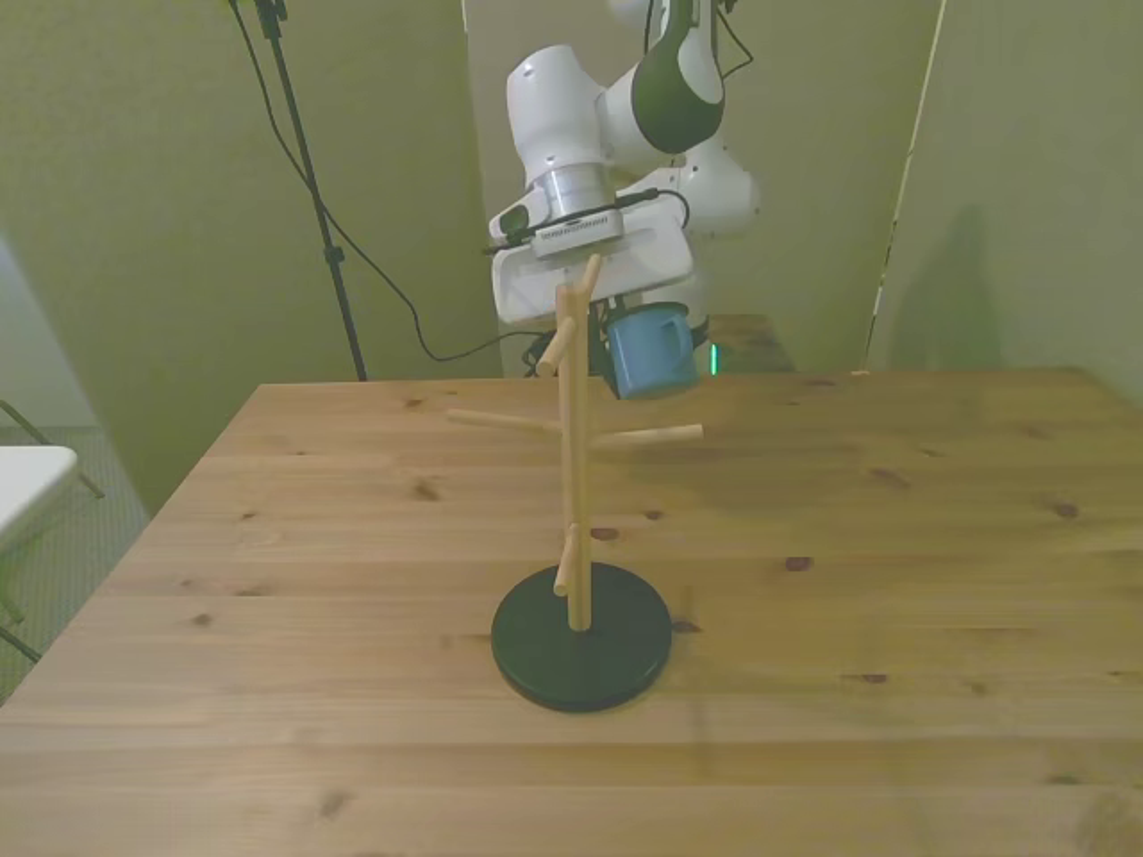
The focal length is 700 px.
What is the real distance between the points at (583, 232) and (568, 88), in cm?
13.5
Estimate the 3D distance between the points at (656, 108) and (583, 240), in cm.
13.9
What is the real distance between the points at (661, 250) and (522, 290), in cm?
14.2
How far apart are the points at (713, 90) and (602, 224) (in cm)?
16.3
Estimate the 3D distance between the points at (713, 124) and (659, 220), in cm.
11.0
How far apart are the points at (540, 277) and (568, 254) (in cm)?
3.6
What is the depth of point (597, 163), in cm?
67.4
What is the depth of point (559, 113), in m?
0.664
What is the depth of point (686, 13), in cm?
70.1
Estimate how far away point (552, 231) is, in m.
0.694
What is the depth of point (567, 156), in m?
0.665
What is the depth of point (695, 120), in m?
0.669
